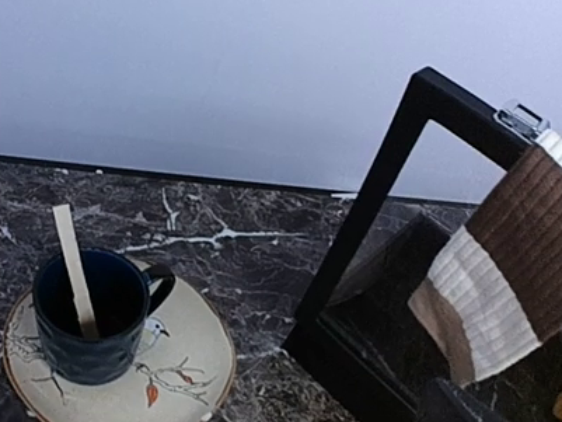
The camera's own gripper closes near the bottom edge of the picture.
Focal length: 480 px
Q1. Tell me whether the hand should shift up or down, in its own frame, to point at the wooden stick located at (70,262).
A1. Down

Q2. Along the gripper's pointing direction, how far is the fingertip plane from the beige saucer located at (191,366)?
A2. 9.3 inches

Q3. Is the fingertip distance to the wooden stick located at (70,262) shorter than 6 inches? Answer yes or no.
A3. No

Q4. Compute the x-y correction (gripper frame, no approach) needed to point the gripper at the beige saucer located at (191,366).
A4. Left: 0.9 inches, then down: 9.6 inches

